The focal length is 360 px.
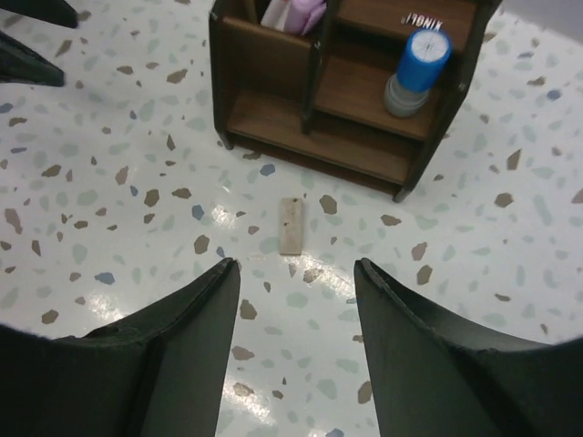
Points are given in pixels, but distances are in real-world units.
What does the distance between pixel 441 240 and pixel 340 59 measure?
191 millimetres

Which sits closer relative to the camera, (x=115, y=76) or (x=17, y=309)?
(x=17, y=309)

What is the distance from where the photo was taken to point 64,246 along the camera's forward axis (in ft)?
1.148

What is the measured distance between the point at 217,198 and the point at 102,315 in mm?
154

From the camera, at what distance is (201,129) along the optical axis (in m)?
0.375

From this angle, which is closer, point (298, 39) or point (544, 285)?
point (298, 39)

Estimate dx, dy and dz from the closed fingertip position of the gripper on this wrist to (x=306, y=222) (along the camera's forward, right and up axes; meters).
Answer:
(0.203, 0.009, 0.019)

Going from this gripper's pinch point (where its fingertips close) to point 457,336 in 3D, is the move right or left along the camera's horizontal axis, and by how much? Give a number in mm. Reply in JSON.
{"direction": "right", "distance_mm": 33}

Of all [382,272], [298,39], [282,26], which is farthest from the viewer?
[282,26]

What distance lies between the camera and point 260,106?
0.328 metres

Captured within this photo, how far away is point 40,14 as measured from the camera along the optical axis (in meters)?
0.246

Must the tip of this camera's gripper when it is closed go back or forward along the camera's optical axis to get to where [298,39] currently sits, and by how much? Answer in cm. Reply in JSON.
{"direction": "forward", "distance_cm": 9.7}

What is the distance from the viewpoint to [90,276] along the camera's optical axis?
34.3 cm

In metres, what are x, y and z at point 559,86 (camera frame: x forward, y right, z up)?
(0.381, 0.281, 0.148)

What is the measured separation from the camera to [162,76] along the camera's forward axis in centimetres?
39.0

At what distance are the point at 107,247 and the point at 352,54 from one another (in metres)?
0.288

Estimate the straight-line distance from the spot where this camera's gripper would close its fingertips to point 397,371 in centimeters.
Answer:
6.8

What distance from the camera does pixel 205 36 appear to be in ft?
1.312

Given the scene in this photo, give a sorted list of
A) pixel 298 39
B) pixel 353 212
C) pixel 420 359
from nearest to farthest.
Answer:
1. pixel 420 359
2. pixel 298 39
3. pixel 353 212

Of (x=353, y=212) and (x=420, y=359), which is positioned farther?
(x=353, y=212)

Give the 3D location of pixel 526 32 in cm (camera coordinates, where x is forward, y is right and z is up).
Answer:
(39.5, 25.4, 21.4)

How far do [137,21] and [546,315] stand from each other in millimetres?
528

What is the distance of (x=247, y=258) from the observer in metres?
0.345

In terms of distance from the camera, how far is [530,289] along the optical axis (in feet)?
1.098

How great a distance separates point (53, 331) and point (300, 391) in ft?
0.776

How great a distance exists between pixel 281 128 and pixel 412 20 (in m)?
0.134

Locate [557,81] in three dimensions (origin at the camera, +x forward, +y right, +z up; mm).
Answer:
(382, 278, 154)
